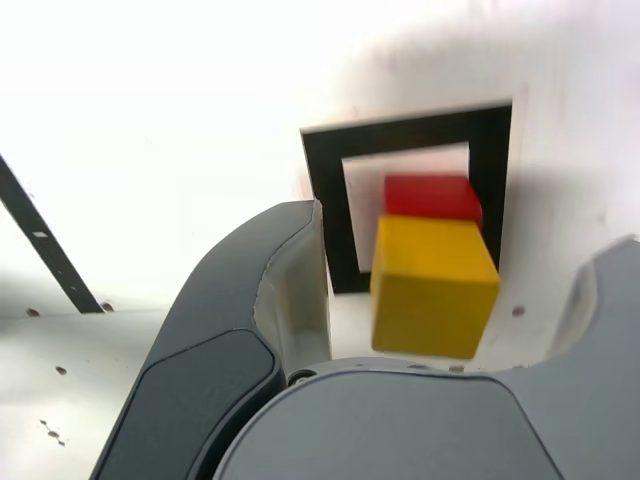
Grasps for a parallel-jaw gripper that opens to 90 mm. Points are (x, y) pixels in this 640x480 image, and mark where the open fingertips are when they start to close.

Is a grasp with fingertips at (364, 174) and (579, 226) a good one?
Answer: No

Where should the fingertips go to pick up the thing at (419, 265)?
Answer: [[326, 236], [516, 290]]

